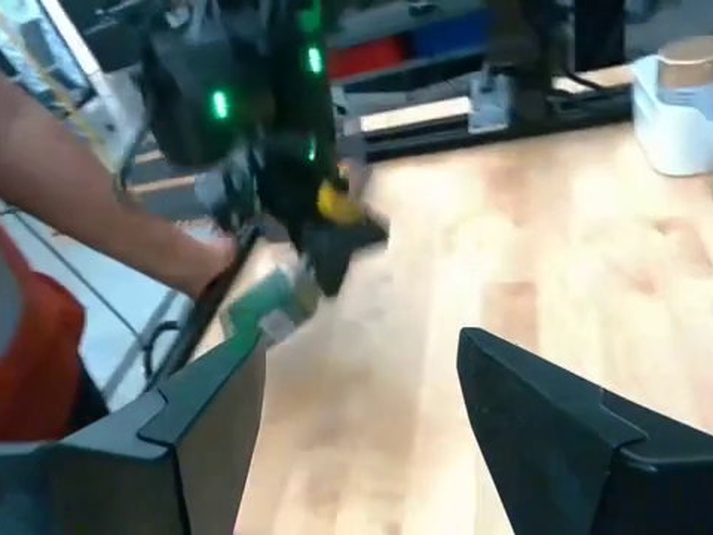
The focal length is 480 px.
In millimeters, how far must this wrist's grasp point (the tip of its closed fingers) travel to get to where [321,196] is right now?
258

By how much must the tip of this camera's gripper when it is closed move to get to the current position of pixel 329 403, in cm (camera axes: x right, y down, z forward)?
(-2.6, 10.0, 31.3)

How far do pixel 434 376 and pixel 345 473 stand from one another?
0.110m

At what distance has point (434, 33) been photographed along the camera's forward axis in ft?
7.299

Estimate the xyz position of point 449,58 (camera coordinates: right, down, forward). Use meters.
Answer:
(0.432, -0.984, 2.315)

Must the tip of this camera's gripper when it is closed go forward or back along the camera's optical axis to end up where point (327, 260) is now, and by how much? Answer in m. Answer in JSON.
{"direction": "forward", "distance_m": 0.208}

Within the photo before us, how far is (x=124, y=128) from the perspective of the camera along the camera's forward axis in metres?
4.452

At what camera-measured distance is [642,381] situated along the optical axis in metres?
0.366

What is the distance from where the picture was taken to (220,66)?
0.271 metres

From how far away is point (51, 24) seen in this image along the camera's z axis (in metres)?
4.533

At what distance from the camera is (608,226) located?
1.640 feet

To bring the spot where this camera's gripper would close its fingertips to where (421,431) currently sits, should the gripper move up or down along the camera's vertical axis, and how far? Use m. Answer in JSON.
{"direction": "down", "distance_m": 0.108}

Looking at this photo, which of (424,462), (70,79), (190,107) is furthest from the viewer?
(70,79)

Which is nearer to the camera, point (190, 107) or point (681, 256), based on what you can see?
point (190, 107)

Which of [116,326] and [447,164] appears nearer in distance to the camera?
[447,164]

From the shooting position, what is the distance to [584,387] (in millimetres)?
77

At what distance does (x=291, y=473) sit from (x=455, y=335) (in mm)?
186

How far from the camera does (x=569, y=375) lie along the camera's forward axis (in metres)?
0.082

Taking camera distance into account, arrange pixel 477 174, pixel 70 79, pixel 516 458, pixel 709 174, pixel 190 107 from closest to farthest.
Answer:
pixel 516 458 < pixel 190 107 < pixel 709 174 < pixel 477 174 < pixel 70 79

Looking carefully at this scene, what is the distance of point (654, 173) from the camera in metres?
0.544

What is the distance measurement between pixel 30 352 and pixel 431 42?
2198mm

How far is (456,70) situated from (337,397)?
234.6 cm

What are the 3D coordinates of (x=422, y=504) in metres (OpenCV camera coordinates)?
(0.045, 0.164, 0.335)

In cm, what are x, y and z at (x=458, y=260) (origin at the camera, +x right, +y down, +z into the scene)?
(10.6, -0.7, 52.1)

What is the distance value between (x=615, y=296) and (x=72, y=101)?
5587 mm

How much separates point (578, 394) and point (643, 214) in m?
0.499

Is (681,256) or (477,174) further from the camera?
(477,174)
